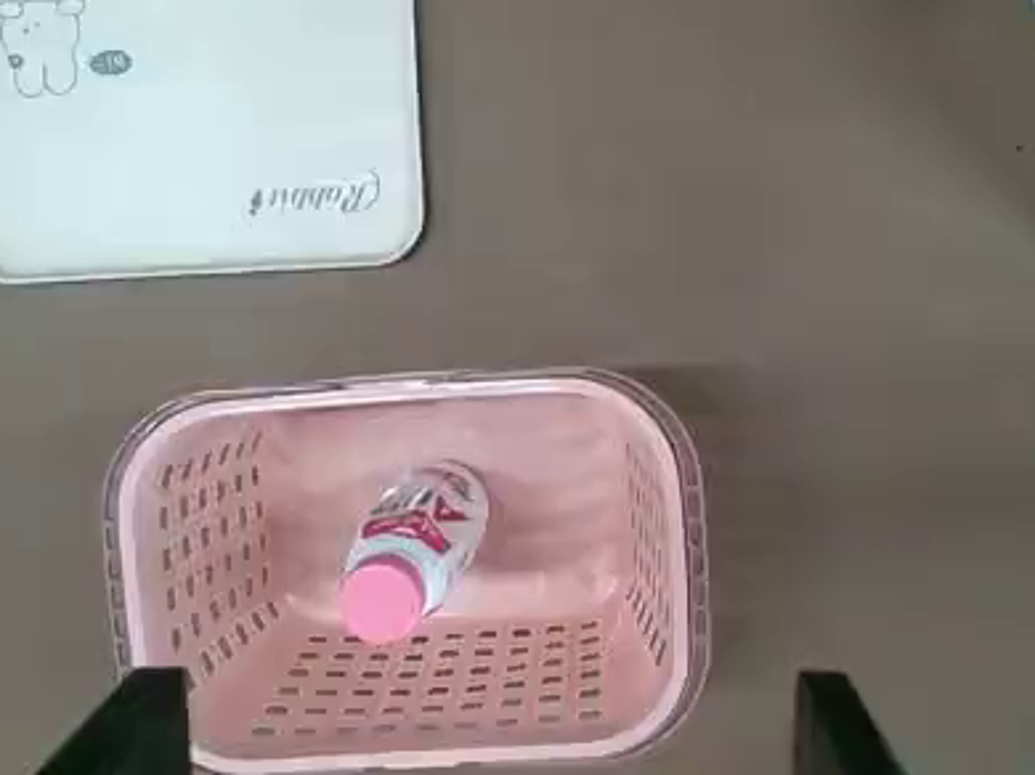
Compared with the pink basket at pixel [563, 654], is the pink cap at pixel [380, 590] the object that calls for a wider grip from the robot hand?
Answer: no
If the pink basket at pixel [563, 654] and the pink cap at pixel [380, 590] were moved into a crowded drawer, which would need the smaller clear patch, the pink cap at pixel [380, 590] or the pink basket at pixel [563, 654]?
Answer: the pink cap
